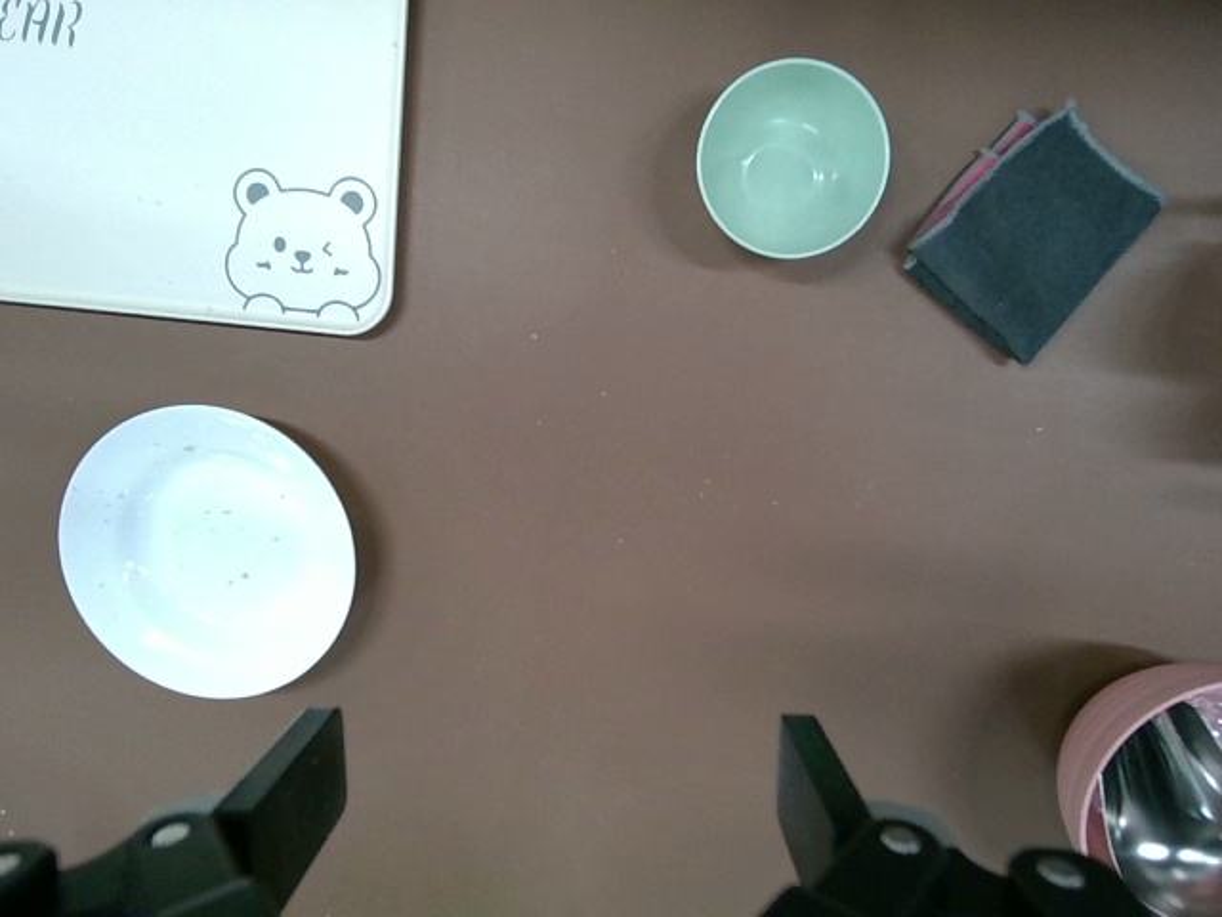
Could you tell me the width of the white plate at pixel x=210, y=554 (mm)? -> 227 mm
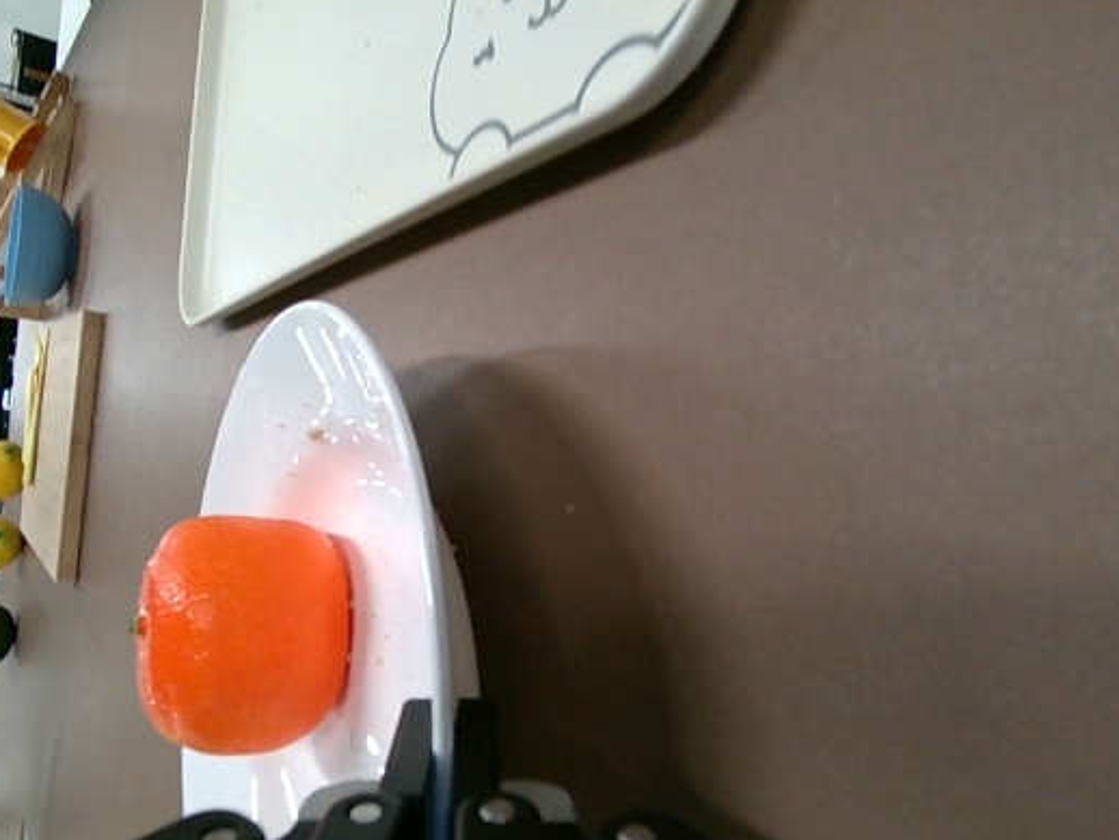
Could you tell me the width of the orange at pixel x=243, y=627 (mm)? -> 58 mm
